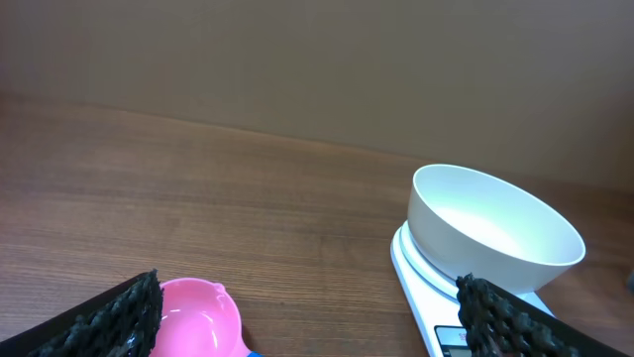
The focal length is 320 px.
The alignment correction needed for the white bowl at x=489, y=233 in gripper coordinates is 20.7 centimeters right and 15.5 centimeters down.
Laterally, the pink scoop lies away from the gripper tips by 8.9 centimeters left.
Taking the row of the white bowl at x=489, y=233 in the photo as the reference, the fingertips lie below it.
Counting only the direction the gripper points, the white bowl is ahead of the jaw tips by 24.5 centimeters.
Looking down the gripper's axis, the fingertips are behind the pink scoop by 10.1 centimeters.
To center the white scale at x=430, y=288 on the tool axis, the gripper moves 11.2 centimeters right and 16.5 centimeters down.
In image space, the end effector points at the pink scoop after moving down.
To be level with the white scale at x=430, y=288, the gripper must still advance 16.8 centimeters.
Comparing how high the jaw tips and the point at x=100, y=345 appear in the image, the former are higher.
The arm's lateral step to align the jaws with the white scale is 11.2 centimeters right.
